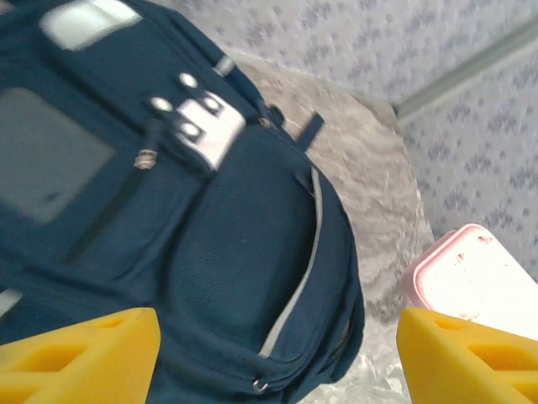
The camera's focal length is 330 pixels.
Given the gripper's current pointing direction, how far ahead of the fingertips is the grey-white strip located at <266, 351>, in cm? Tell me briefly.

11.8 cm or so.

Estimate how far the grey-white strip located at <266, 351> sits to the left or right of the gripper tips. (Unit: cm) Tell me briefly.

Just about 0.8 cm to the left.

